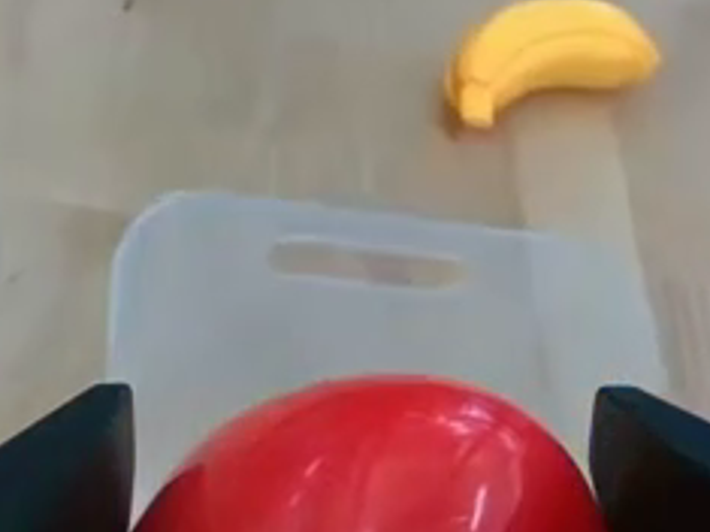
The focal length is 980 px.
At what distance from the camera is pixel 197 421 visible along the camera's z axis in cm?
28.7

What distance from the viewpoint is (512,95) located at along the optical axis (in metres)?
0.374

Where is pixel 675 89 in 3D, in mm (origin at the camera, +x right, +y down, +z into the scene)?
(133, -74, 420)

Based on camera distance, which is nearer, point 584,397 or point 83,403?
point 83,403

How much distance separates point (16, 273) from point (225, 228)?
69 mm

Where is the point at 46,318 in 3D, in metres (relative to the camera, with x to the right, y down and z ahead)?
(-0.093, 0.016, 0.288)

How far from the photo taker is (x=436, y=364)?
321 millimetres

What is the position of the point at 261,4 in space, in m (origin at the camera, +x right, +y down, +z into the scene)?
(-0.037, -0.100, 0.375)

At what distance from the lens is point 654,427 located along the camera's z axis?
9.6 centimetres

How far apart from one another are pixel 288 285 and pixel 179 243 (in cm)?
3.8

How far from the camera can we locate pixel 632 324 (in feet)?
1.159

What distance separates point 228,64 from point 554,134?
0.424 ft

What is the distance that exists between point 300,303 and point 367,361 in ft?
0.093

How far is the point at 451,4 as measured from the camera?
1.331ft

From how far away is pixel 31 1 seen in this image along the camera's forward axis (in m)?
0.343

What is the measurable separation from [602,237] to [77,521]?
31.2 centimetres

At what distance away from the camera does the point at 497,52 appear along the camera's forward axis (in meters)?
0.365

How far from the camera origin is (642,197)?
384 mm

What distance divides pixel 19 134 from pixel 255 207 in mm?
81
